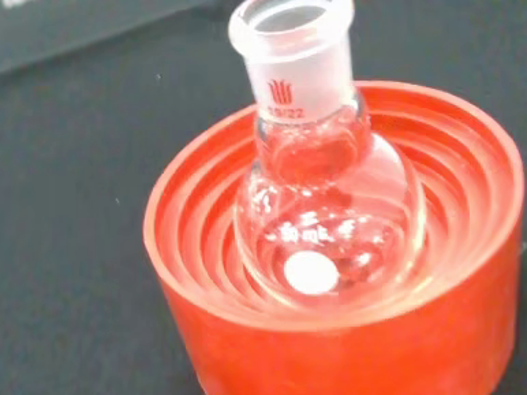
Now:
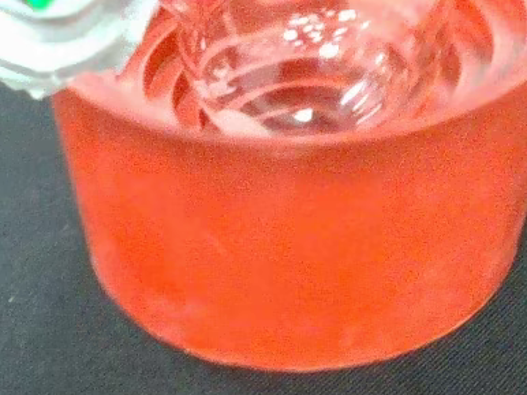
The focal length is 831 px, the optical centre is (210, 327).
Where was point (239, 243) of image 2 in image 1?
[310, 385]
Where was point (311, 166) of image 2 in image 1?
[351, 339]
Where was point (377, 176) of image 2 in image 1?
[396, 338]
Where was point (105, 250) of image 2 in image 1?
[216, 385]
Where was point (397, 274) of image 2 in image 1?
[423, 387]
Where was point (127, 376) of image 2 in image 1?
out of view
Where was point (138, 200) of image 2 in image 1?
[238, 363]
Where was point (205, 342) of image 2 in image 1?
out of view
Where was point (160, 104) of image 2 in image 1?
[239, 279]
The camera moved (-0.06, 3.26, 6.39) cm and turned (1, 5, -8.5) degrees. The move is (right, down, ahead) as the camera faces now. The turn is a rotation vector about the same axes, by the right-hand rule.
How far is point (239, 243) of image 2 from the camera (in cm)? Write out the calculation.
Same point in image 1: (310, 385)
Lens distortion: small
Corrected for the turn = (310, 385) rotated by (-1, -5, 8.5) degrees = (227, 408)
Parallax in y = 408 - 243 = 165 px
Pixels from centre = 408 - 327 = 81 px
Depth = (focal length · move down - pixels from centre · move ahead) / parallax = (831 · 3.26 - 81 · 6.39) / 165 = (2709.06 - 517.59) / 165 = 2191.47 / 165 = 13.3 cm
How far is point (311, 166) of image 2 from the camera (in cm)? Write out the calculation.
Same point in image 1: (351, 339)
Lens distortion: small
Corrected for the turn = (351, 339) rotated by (-1, -5, 8.5) degrees = (273, 368)
Parallax in y = 368 - 166 = 202 px
Pixels from centre = 368 - 327 = 41 px
Depth = (focal length · move down - pixels from centre · move ahead) / parallax = (831 · 3.26 - 41 · 6.39) / 202 = (2709.06 - 261.99) / 202 = 2447.07 / 202 = 12.1 cm
